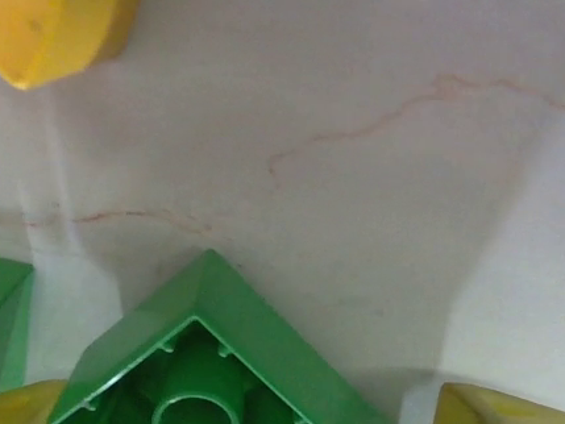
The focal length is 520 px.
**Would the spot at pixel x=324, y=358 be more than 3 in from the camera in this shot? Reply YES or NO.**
YES

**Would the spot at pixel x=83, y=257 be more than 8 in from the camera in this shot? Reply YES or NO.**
NO

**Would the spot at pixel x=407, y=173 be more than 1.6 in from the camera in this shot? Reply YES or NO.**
YES

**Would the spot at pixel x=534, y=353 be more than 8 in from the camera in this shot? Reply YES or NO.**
NO

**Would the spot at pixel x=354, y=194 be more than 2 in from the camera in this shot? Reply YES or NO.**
YES

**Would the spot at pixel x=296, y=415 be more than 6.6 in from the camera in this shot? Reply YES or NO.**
NO

